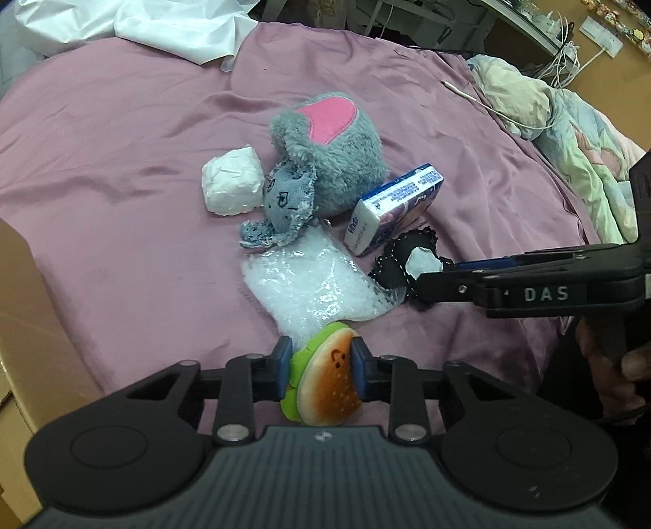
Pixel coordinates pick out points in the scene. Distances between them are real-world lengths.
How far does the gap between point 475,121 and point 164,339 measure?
514 mm

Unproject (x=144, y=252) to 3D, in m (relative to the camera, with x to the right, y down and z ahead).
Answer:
(-0.119, -0.013, 0.178)

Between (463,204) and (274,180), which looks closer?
(274,180)

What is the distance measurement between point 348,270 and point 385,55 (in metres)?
0.440

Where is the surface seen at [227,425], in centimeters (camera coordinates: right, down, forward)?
(-2.2, 3.6, 6.2)

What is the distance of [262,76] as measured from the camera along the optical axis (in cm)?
29.2

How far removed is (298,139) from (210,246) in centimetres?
9.0

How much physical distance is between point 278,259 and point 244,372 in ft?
0.318

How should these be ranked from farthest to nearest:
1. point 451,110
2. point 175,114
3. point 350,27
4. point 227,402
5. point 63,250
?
point 350,27
point 451,110
point 175,114
point 63,250
point 227,402

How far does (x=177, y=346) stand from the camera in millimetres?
161

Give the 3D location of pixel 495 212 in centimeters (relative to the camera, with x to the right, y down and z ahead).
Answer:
(19.1, -6.6, 29.1)

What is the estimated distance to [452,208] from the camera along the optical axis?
229 millimetres

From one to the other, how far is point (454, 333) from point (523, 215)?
22.2 cm

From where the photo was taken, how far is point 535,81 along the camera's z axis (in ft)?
1.270

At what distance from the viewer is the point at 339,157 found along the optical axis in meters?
0.169

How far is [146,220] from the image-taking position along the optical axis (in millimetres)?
187

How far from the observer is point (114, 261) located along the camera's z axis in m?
0.170

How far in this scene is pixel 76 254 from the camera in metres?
0.162

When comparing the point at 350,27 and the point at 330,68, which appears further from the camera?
the point at 350,27

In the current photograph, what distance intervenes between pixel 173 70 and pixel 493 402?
0.408 m

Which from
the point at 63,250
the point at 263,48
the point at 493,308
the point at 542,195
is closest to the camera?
the point at 493,308

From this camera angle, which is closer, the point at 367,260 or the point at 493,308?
the point at 493,308

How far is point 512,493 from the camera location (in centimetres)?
3.5
